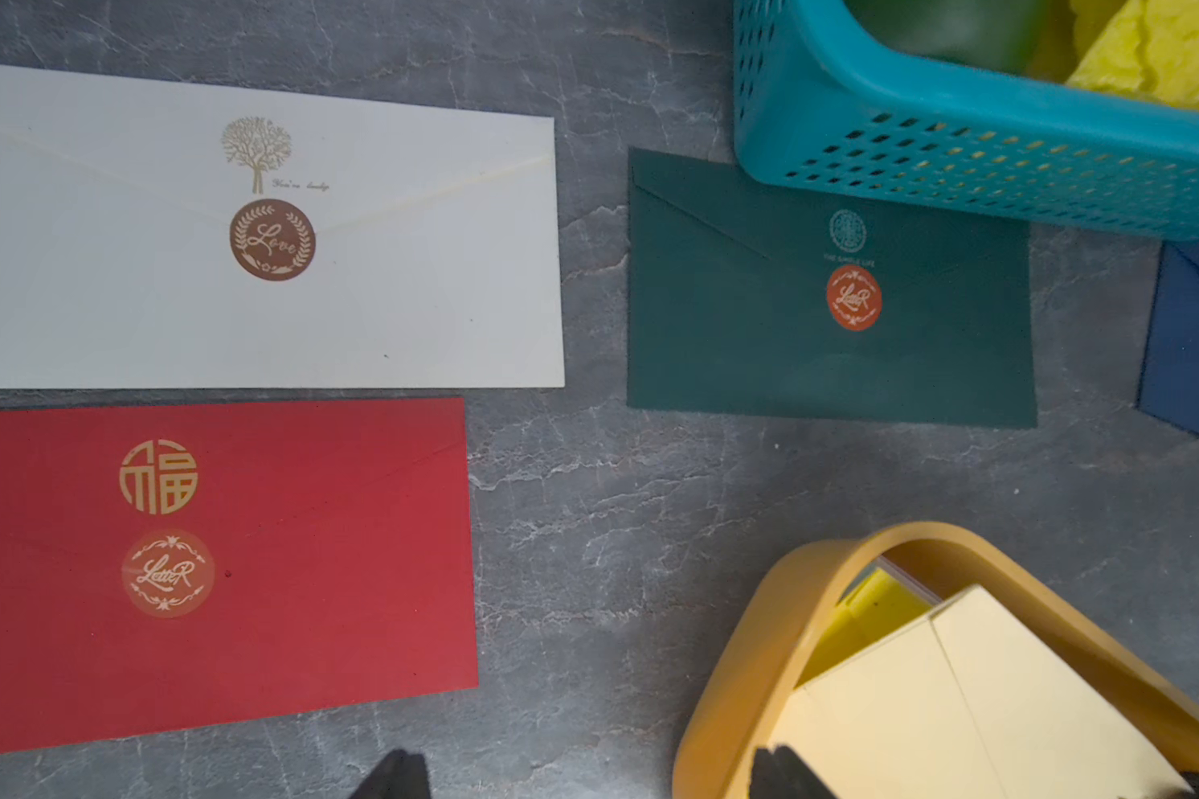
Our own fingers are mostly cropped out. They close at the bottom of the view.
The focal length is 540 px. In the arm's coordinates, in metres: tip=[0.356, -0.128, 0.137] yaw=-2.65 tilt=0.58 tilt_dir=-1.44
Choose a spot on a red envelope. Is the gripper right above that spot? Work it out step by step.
Red envelope: pixel (107, 572)
Where the gripper would land: (514, 619)
Error right in the picture ≈ -0.146 m
Error up in the picture ≈ 0.022 m
Picture right, in the arm's axes = (cos(yaw), sin(yaw)) = (cos(-2.65), sin(-2.65)) = (-0.882, -0.472)
Picture up, in the arm's axes = (-sin(yaw), cos(yaw)) = (0.472, -0.882)
Move = error right * picture right + error up * picture up = -0.146 * (-0.882, -0.472) + 0.022 * (0.472, -0.882) = (0.139, 0.050) m
New position = tip + move = (0.356, -0.128) + (0.139, 0.050) = (0.495, -0.078) m
Distance to move = sqrt(0.139^2 + 0.050^2) = 0.148 m
Lined up (within 0.02 m)? 0.148 >= 0.02, so no
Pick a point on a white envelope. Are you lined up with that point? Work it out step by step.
White envelope: pixel (91, 281)
Where the gripper would land: (514, 619)
Error right in the picture ≈ -0.155 m
Error up in the picture ≈ 0.120 m
Picture right, in the arm's axes = (cos(yaw), sin(yaw)) = (cos(-2.65), sin(-2.65)) = (-0.882, -0.472)
Picture up, in the arm's axes = (-sin(yaw), cos(yaw)) = (0.472, -0.882)
Move = error right * picture right + error up * picture up = -0.155 * (-0.882, -0.472) + 0.120 * (0.472, -0.882) = (0.193, -0.033) m
New position = tip + move = (0.356, -0.128) + (0.193, -0.033) = (0.549, -0.161) m
Distance to move = sqrt(0.193^2 + (-0.033)^2) = 0.196 m
Lined up (within 0.02 m)? 0.196 >= 0.02, so no
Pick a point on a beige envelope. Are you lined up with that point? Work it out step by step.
Beige envelope: pixel (1002, 780)
Where the gripper would land: (514, 619)
Error right in the picture ≈ 0.174 m
Error up in the picture ≈ -0.051 m
Picture right, in the arm's axes = (cos(yaw), sin(yaw)) = (cos(-2.65), sin(-2.65)) = (-0.882, -0.472)
Picture up, in the arm's axes = (-sin(yaw), cos(yaw)) = (0.472, -0.882)
Move = error right * picture right + error up * picture up = 0.174 * (-0.882, -0.472) + (-0.051) * (0.472, -0.882) = (-0.178, -0.037) m
New position = tip + move = (0.356, -0.128) + (-0.178, -0.037) = (0.178, -0.165) m
Distance to move = sqrt((-0.178)^2 + (-0.037)^2) = 0.182 m
Lined up (within 0.02 m)? 0.182 >= 0.02, so no
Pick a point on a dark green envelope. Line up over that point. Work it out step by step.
Dark green envelope: pixel (739, 342)
Where the gripper would land: (514, 619)
Error right in the picture ≈ 0.102 m
Error up in the picture ≈ 0.113 m
Picture right, in the arm's axes = (cos(yaw), sin(yaw)) = (cos(-2.65), sin(-2.65)) = (-0.882, -0.472)
Picture up, in the arm's axes = (-sin(yaw), cos(yaw)) = (0.472, -0.882)
Move = error right * picture right + error up * picture up = 0.102 * (-0.882, -0.472) + 0.113 * (0.472, -0.882) = (-0.037, -0.148) m
New position = tip + move = (0.356, -0.128) + (-0.037, -0.148) = (0.319, -0.276) m
Distance to move = sqrt((-0.037)^2 + (-0.148)^2) = 0.153 m
Lined up before the move (within 0.02 m)? 0.153 >= 0.02, so no
